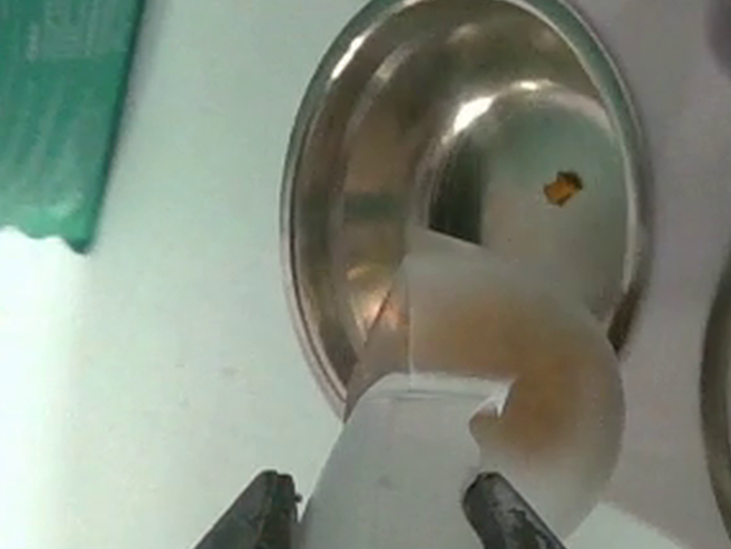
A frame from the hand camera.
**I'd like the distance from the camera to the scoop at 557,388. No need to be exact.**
around 18 centimeters

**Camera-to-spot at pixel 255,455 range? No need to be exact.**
around 44 centimeters

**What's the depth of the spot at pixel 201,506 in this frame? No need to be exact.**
around 47 centimeters

